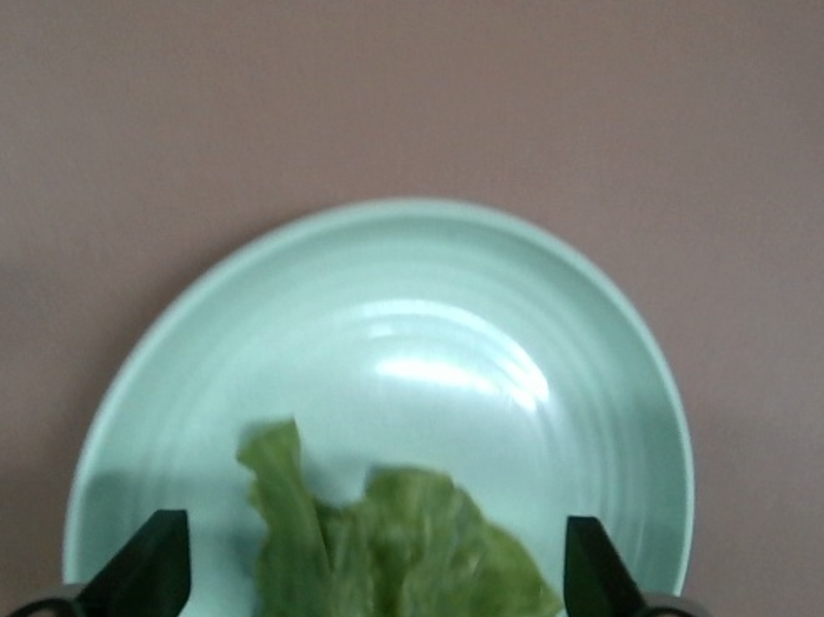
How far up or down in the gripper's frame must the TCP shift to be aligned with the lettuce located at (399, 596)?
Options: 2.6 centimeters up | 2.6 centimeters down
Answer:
2.6 centimeters down
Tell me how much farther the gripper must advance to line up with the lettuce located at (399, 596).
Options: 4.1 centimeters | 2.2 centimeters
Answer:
2.2 centimeters
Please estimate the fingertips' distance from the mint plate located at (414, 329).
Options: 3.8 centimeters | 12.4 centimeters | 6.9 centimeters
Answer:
6.9 centimeters
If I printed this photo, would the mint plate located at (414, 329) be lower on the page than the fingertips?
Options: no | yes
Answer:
no
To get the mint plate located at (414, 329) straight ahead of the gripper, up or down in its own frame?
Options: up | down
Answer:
up
